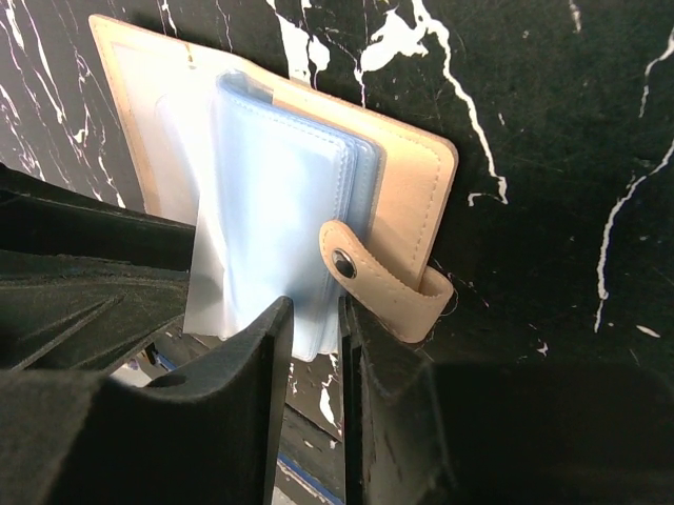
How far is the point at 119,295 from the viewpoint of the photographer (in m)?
0.143

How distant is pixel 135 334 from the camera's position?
155 mm

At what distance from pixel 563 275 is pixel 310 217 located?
7.1cm

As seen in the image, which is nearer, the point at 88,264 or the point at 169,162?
the point at 88,264

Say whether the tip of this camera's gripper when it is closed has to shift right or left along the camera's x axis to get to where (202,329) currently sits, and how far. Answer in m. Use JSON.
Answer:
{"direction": "left", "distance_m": 0.046}

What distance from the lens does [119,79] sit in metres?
0.169

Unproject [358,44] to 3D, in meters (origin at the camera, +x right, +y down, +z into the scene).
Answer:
(0.005, -0.054, 0.105)

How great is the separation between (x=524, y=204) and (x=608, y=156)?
0.020 meters

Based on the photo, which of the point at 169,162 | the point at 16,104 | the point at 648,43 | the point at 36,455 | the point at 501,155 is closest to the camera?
the point at 36,455

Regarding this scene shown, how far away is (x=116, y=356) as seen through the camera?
15.3 centimetres

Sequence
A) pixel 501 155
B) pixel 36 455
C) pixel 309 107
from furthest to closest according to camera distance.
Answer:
pixel 309 107
pixel 501 155
pixel 36 455

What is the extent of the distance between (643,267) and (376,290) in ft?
0.204

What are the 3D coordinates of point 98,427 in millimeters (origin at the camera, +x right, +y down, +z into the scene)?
(-20, 15, 35)

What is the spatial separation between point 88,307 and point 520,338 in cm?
14.0

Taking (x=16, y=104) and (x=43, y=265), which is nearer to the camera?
(x=43, y=265)

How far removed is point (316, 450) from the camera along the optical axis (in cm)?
24.9

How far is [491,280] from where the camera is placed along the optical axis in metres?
0.113

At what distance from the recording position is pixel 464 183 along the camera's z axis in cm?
10.5

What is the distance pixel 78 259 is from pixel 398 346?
0.361 feet

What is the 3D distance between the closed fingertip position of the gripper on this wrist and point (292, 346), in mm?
22

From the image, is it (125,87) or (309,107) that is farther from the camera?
(125,87)

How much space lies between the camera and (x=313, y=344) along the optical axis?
0.159 meters

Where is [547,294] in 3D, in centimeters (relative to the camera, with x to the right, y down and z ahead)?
(5.3, 1.0, 10.5)

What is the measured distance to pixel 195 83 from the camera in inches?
5.70

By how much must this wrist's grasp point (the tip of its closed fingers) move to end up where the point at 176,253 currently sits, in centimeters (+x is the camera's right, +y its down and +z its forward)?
(-6.0, -1.8, 2.5)

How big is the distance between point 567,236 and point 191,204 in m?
0.148

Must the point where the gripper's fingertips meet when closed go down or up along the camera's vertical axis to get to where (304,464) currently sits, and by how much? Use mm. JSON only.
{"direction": "down", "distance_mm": 120}
